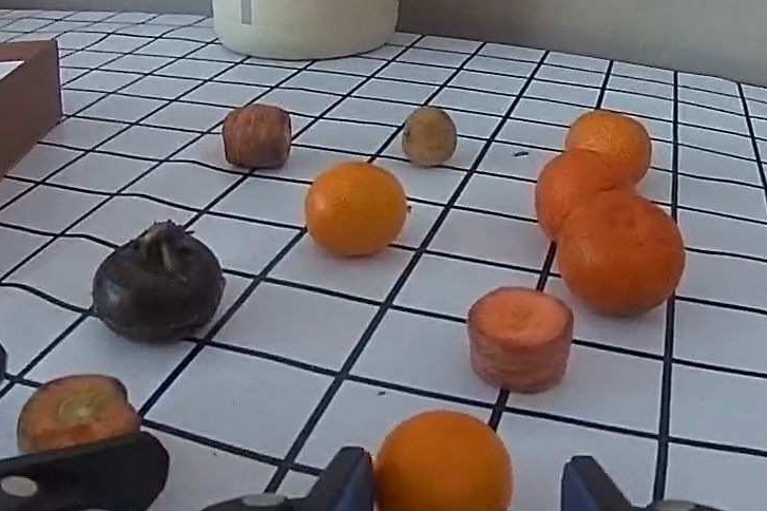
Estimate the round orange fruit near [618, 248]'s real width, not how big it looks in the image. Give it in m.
Just about 0.043 meters.
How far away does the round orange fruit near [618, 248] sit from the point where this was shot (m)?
0.249 meters or so.
